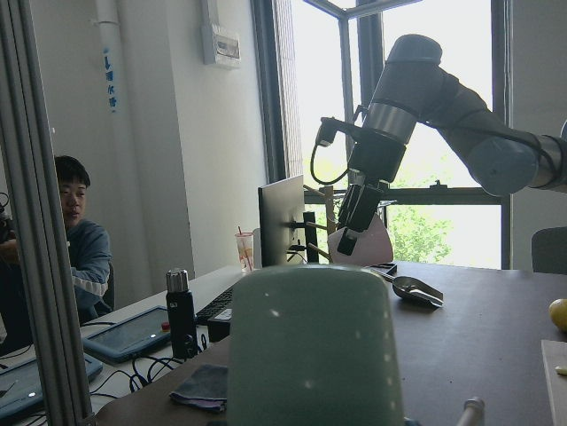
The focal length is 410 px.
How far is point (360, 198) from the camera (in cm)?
56.1
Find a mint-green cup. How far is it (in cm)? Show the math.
Pixel: (314, 361)
Endpoints: (230, 345), (394, 345)
Size in pixels = 394 − 230 = 164 px
Real size ≈ 5.1 cm
Depth = focal length × real size ÷ size in pixels = 410 × 5.1 ÷ 164 = 12.8 cm
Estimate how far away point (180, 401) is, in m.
0.749
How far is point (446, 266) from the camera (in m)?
1.459
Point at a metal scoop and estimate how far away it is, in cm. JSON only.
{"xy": [408, 287], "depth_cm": 119.4}
